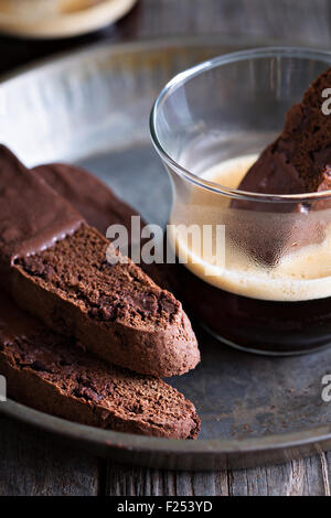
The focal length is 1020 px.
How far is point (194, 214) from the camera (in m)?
0.335
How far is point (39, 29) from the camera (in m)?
0.484
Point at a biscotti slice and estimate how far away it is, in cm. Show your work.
Position in the image: (98, 207)
Edges: (51, 163), (167, 272)
Size in the image = sqrt((167 - 51)^2 + (272 - 163)^2) = 159 px
Physical size ≈ 5.8 cm
Distance = focal length * physical size / size in the image = 1020 * 5.8 / 159 = 37.2 cm
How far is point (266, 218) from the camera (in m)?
0.317
